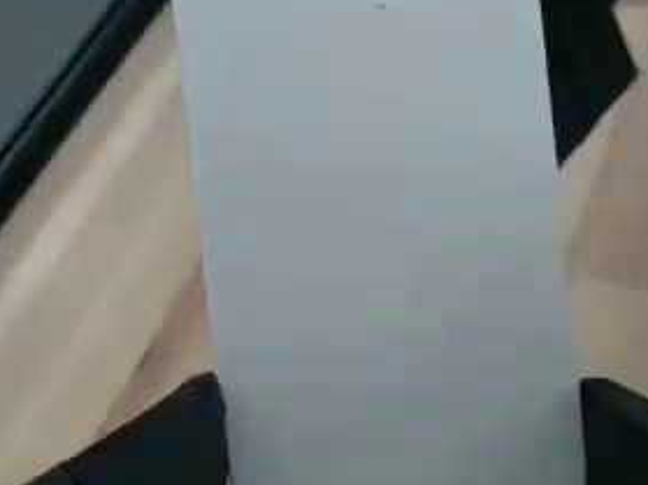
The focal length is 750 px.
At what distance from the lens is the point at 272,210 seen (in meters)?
0.100

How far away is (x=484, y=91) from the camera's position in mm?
100

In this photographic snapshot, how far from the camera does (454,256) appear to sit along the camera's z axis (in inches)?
3.90

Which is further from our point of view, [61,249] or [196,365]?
[61,249]

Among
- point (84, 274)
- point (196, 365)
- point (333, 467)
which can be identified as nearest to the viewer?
point (333, 467)

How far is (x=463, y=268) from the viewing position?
0.099 metres

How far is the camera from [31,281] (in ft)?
1.337

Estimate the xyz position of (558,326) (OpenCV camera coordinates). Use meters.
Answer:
(0.031, 0.011, 0.098)

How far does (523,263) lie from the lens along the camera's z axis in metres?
0.098

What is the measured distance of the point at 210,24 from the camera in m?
0.103

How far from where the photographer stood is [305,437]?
9.8 centimetres

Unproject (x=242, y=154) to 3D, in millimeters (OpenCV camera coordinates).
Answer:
(-11, -12, 101)

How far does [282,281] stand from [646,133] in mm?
286

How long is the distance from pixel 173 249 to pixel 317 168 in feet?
0.976

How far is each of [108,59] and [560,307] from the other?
0.443m

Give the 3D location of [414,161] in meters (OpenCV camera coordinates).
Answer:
(0.012, -0.011, 0.100)

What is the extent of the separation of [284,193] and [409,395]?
31 millimetres

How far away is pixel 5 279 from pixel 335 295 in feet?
1.186

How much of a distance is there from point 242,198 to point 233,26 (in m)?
0.023

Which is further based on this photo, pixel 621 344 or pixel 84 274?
pixel 84 274

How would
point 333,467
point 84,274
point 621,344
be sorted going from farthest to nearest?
point 84,274 > point 621,344 > point 333,467

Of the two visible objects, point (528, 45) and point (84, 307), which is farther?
point (84, 307)

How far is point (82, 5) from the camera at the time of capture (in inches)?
102.59
